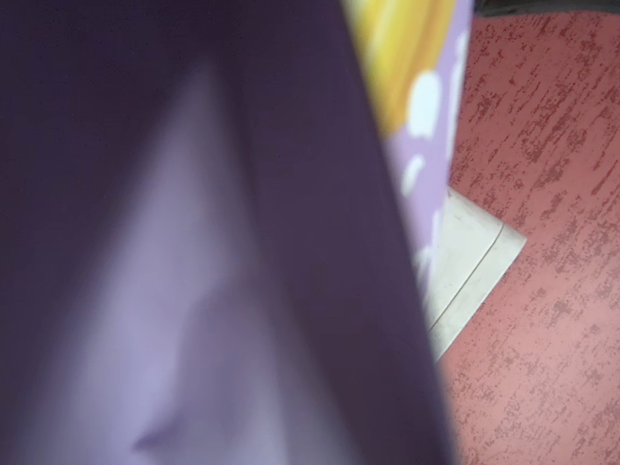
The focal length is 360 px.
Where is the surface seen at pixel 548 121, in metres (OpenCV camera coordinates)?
(0.399, -0.175, 0.607)

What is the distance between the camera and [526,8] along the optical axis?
0.330ft

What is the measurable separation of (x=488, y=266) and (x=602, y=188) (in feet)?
1.405

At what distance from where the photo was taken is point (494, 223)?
0.314 metres

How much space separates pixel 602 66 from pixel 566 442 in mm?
564

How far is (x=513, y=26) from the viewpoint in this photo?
2.056 ft

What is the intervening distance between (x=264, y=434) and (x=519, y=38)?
0.745m

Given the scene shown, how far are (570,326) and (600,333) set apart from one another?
0.042 meters

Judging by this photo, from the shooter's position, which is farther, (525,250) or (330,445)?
(525,250)

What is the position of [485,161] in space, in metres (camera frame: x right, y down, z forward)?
(0.301, -0.116, 0.624)

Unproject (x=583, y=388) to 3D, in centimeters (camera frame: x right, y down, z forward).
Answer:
(42.4, 22.5, 57.7)

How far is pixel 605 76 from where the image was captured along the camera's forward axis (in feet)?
1.944

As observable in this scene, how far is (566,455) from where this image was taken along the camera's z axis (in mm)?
577

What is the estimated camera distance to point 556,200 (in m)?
0.598

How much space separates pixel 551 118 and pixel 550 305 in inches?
11.33

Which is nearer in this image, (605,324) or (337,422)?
(337,422)

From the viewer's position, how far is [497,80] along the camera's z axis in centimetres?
62.7

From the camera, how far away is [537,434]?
58.7 cm

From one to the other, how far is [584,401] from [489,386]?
135 mm

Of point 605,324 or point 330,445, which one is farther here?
point 605,324

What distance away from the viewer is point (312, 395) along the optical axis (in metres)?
0.092
